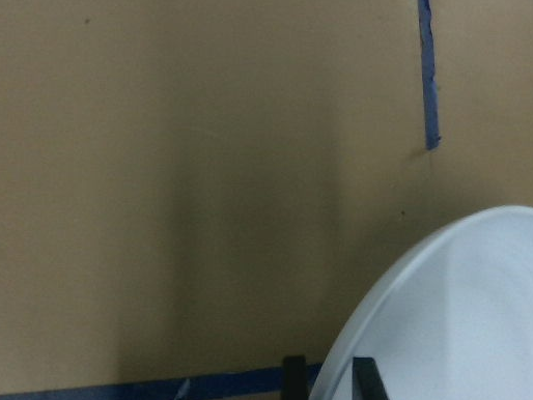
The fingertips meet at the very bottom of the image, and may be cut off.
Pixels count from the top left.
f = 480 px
Horizontally, the plate at 486,327 is offset from the gripper to the right.
For the fingertips to be even with the plate at 486,327, the arm must advance 8.3 cm.
